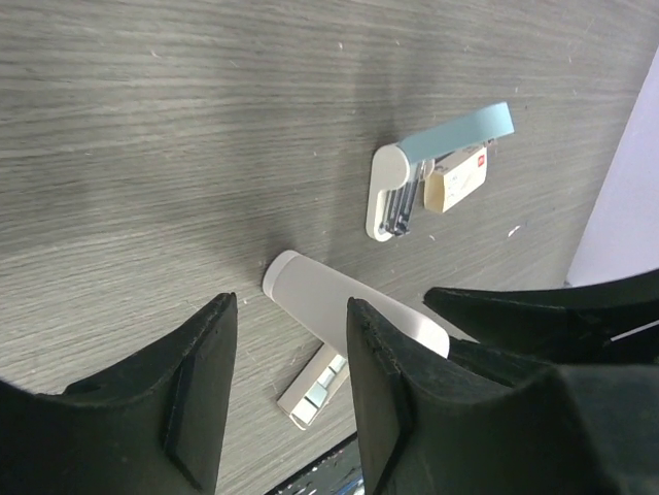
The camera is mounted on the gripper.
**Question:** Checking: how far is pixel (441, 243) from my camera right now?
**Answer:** 0.37m.

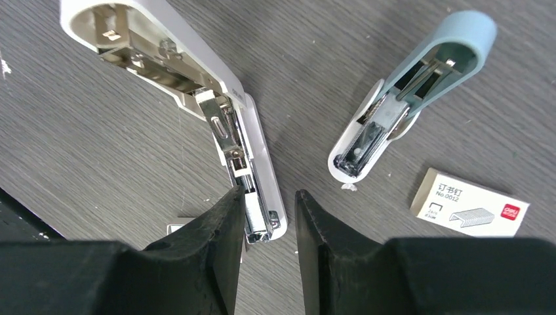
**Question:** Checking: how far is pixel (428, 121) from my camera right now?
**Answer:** 0.18m.

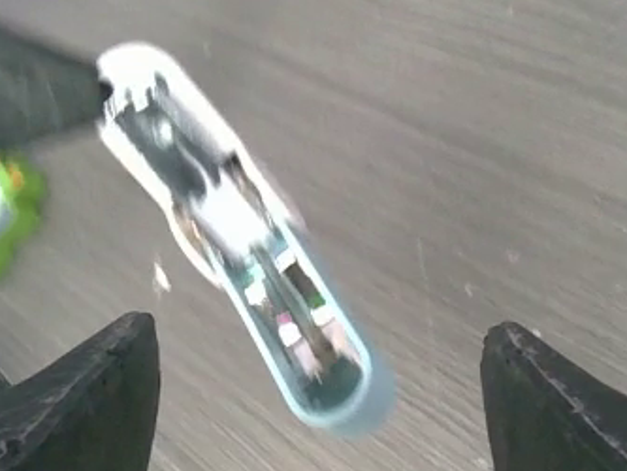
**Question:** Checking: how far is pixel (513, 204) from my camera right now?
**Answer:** 0.34m.

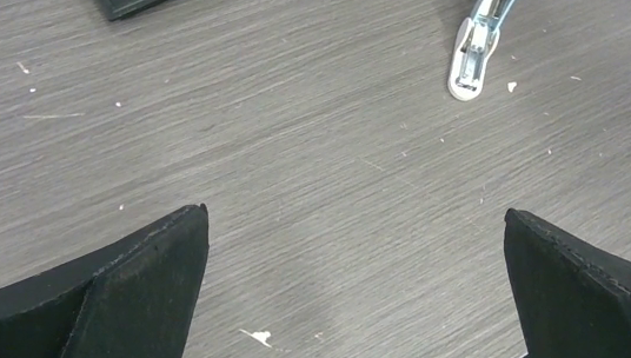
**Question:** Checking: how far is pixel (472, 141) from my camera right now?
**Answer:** 0.40m.

